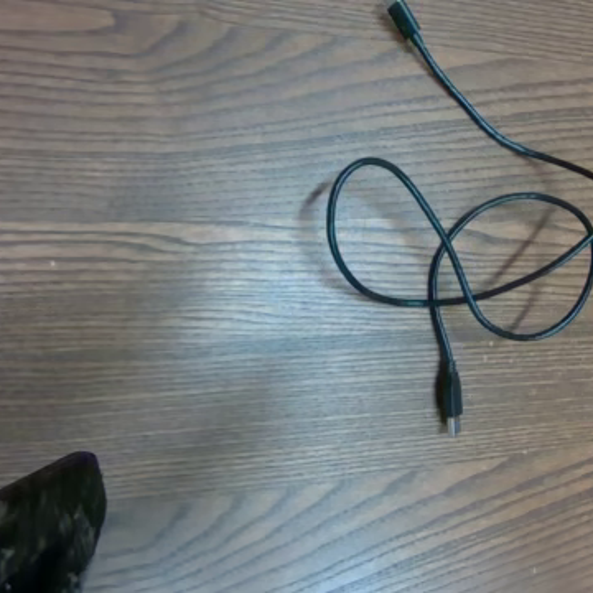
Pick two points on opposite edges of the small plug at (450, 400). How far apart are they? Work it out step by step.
True span: about 5.0 cm
Opposite edges: (450, 361), (450, 435)
Span in pixels = 435 - 361 = 74 px
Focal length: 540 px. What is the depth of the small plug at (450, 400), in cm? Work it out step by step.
Depth = focal length * true span / span in pixels = 540 * 5.0 / 74 = 36.5 cm
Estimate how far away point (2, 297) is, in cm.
28.4
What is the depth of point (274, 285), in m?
0.327
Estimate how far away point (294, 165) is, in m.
0.334
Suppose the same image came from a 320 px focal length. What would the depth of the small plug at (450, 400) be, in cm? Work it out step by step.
Depth = focal length * true span / span in pixels = 320 * 5.0 / 74 = 21.6 cm
